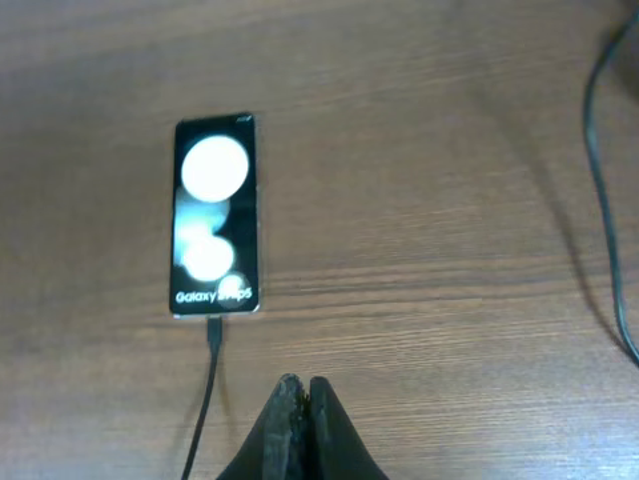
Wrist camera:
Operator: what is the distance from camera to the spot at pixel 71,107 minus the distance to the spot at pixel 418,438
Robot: The extra depth of the spot at pixel 71,107 over the spot at pixel 418,438 is 105 mm.
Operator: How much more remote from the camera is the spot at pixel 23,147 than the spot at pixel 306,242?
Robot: The additional distance from the camera to the spot at pixel 23,147, beyond the spot at pixel 306,242, is 57 mm.
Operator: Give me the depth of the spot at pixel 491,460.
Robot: The camera is separated from the spot at pixel 491,460 by 281 mm.
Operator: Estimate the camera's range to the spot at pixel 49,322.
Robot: The spot at pixel 49,322 has a depth from the camera of 342 mm.
